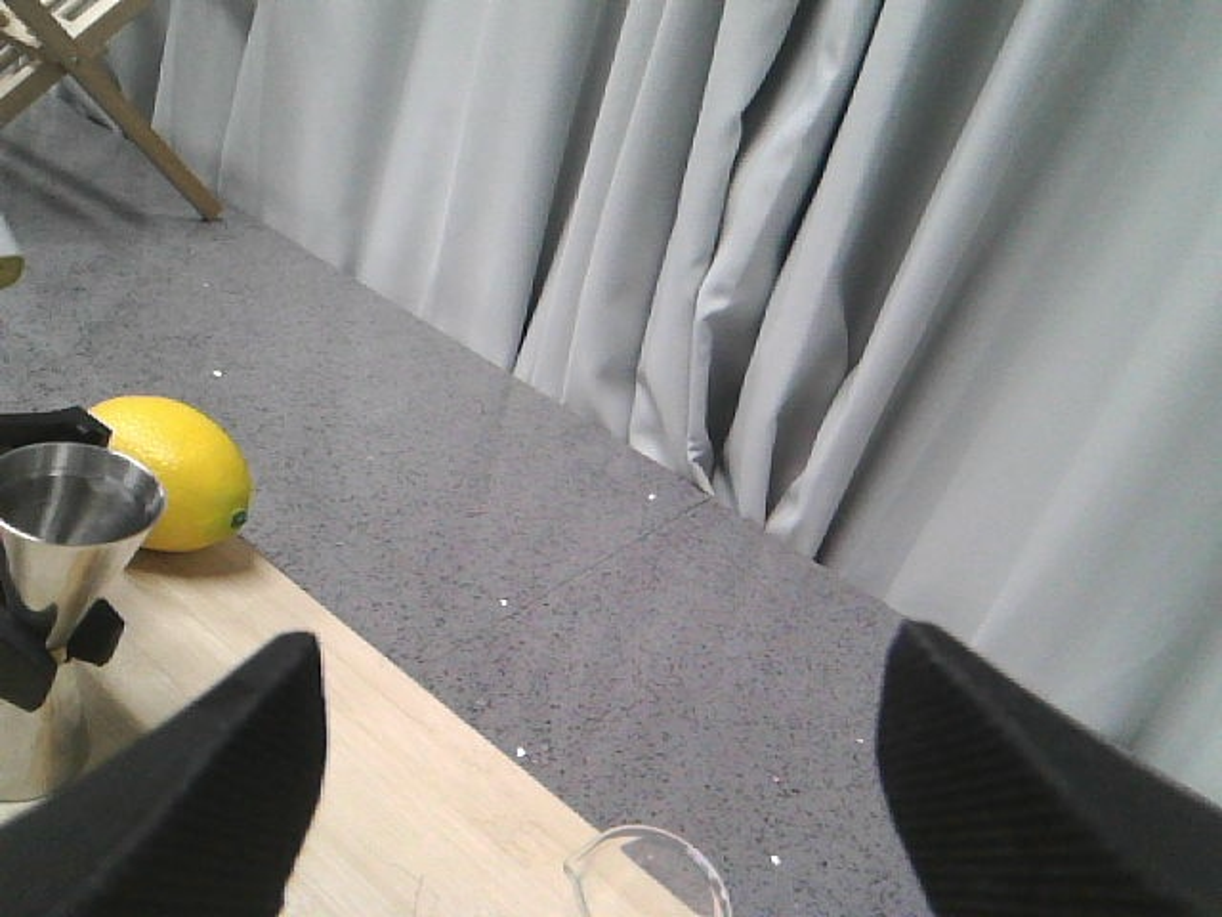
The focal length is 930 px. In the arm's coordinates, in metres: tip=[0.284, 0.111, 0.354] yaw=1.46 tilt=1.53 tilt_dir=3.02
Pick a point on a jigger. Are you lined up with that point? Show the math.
Jigger: pixel (83, 505)
Where the gripper would land if lowered vertically: below the image
Error right in the image ≈ -0.140 m
Error up in the image ≈ 0.163 m
Image right, in the arm's axes = (cos(yaw), sin(yaw)) = (cos(1.46), sin(1.46)) = (0.111, 0.994)
Image up, in the arm's axes = (-sin(yaw), cos(yaw)) = (-0.994, 0.111)
Move = error right · image right + error up · image up = -0.140 · (0.111, 0.994) + 0.163 · (-0.994, 0.111) = (-0.178, -0.121) m
Target = tip + move = (0.284, 0.111) + (-0.178, -0.121) = (0.106, -0.010) m
Distance to move = √((-0.178)² + (-0.121)²) = 0.215 m
Lined up (within 0.02 m)? 0.215 ≥ 0.02, so no
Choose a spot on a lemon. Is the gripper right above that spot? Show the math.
Lemon: pixel (201, 469)
Where the gripper would land if lowered vertically: below the image
Error right in the image ≈ -0.143 m
Error up in the image ≈ 0.276 m
Image right, in the arm's axes = (cos(yaw), sin(yaw)) = (cos(1.46), sin(1.46)) = (0.111, 0.994)
Image up, in the arm's axes = (-sin(yaw), cos(yaw)) = (-0.994, 0.111)
Move = error right · image right + error up · image up = -0.143 · (0.111, 0.994) + 0.276 · (-0.994, 0.111) = (-0.290, -0.112) m
Target = tip + move = (0.284, 0.111) + (-0.290, -0.112) = (-0.006, -0.001) m
Distance to move = √((-0.290)² + (-0.112)²) = 0.311 m
Lined up (within 0.02 m)? 0.311 ≥ 0.02, so no
